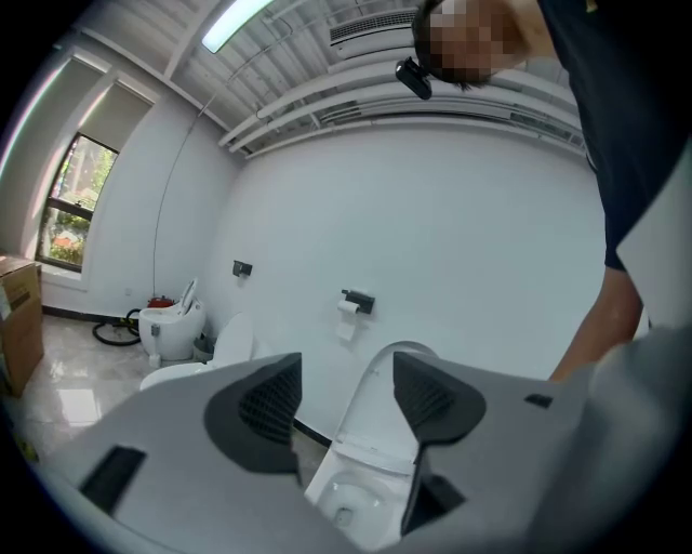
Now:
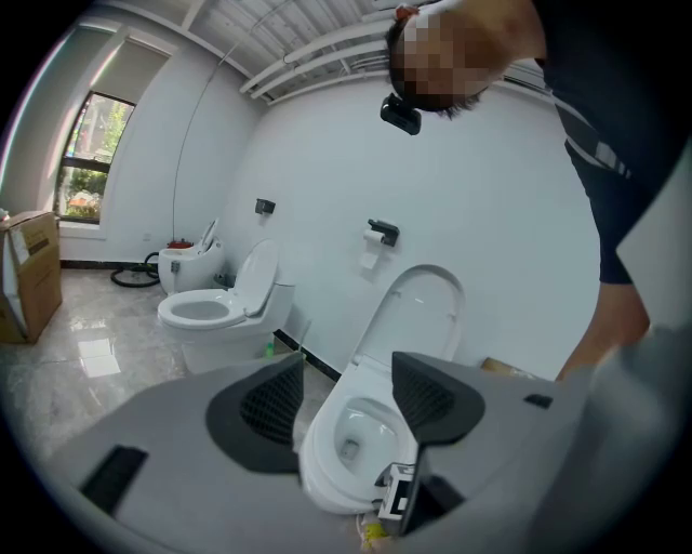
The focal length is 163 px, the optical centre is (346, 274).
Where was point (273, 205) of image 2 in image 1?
[250, 267]
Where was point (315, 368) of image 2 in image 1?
[303, 434]
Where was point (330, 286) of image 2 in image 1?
[310, 355]
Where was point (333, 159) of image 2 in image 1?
[305, 222]
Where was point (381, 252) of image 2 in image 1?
[357, 322]
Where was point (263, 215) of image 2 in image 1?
[240, 277]
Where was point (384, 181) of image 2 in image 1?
[355, 245]
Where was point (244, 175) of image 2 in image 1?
[223, 232]
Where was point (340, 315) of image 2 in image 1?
[322, 384]
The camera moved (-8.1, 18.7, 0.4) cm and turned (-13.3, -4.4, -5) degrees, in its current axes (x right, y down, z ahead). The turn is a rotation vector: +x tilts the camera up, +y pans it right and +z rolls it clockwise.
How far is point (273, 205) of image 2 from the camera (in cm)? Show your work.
Same point in image 1: (250, 267)
Lens distortion: too large to triangulate
Depth ~ 136.7 cm
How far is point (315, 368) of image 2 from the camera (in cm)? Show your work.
Same point in image 1: (303, 434)
Lens distortion: too large to triangulate
Depth ~ 110.9 cm
